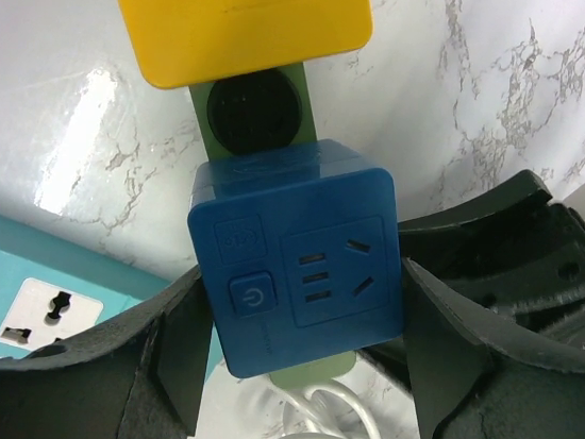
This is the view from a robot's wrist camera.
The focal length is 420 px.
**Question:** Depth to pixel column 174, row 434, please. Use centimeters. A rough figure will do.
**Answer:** roughly 10 cm

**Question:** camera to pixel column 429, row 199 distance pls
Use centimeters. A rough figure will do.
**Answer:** roughly 26 cm

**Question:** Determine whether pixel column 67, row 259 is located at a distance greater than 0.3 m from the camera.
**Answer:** no

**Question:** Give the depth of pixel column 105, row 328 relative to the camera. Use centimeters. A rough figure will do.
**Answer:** roughly 9 cm

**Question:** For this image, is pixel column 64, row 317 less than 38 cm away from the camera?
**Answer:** yes

